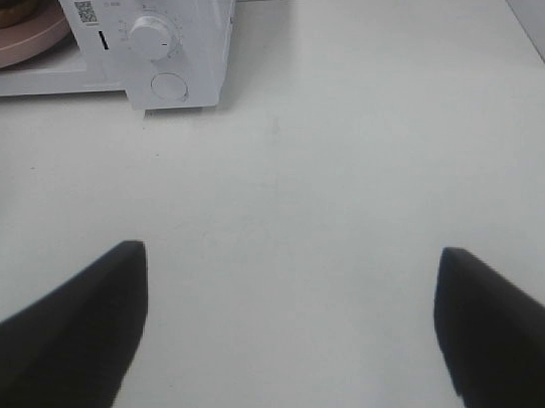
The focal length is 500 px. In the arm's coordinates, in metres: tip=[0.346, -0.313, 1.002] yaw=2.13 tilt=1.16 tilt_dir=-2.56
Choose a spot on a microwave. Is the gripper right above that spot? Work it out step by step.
Microwave: pixel (133, 15)
Spot straight below the gripper: below the picture
Error right in the picture ≈ -0.144 m
Error up in the picture ≈ 0.334 m
Picture right, in the arm's axes = (cos(yaw), sin(yaw)) = (cos(2.13), sin(2.13)) = (-0.531, 0.848)
Picture up, in the arm's axes = (-sin(yaw), cos(yaw)) = (-0.848, -0.531)
Move = error right · picture right + error up · picture up = -0.144 · (-0.531, 0.848) + 0.334 · (-0.848, -0.531) = (-0.207, -0.299) m
Goal = tip + move = (0.346, -0.313) + (-0.207, -0.299) = (0.139, -0.612) m
Length of the move = √((-0.207)² + (-0.299)²) = 0.364 m
Lined up (within 0.02 m)? 0.364 ≥ 0.02, so no
